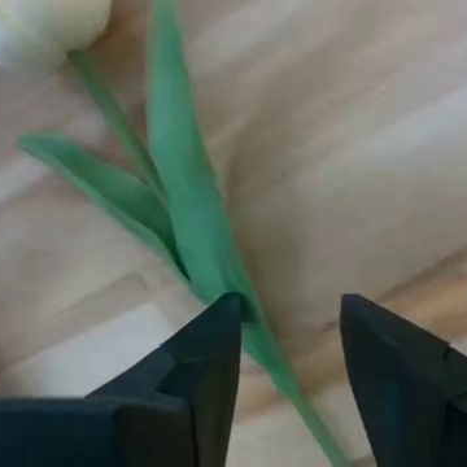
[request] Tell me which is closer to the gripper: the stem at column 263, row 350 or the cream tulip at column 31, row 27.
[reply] the stem
